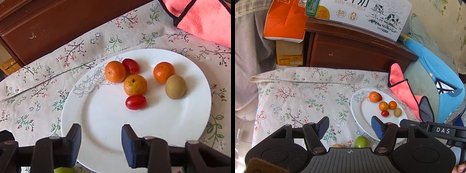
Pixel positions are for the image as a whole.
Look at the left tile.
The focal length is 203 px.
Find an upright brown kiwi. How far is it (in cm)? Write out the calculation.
Location: (175, 86)
Edge pixels: (168, 97), (182, 77)
Size in the image = sqrt((182 - 168)^2 + (97 - 77)^2) = 24 px
Real size: about 3.0 cm
Depth = focal length * real size / size in the image = 203 * 3.0 / 24 = 25.4 cm
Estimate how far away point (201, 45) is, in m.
0.298
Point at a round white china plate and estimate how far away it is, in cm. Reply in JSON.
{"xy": [192, 119], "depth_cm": 21.1}
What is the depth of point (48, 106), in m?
0.340
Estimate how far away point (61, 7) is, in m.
0.350
